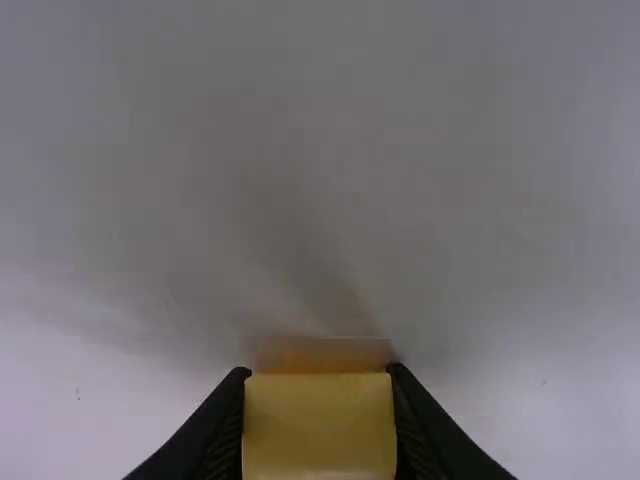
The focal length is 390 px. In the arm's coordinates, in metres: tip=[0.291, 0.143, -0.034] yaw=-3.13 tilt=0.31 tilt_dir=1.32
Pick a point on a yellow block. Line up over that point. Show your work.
Yellow block: pixel (320, 431)
Spot straight below the gripper: (326, 364)
Gap right in the image: about 0.000 m
Gap up in the image: about 0.008 m, ignoring height (the point only appears below the landing spot because of the viewpoint)
Image right, in the arm's axes = (cos(yaw), sin(yaw)) = (cos(-3.13), sin(-3.13)) = (-1.000, -0.012)
Image up, in the arm's axes = (-sin(yaw), cos(yaw)) = (0.012, -1.000)
Move = gap right * image right + gap up * image up = 0.000 * (-1.000, -0.012) + 0.008 * (0.012, -1.000) = (0.000, -0.008) m
Goal = tip + move = (0.291, 0.143) + (0.000, -0.008) = (0.291, 0.135) m
Length of the move = sqrt(0.000^2 + (-0.008)^2) = 0.008 m
Lined up already (within 0.02 m)? 0.008 < 0.02, so yes
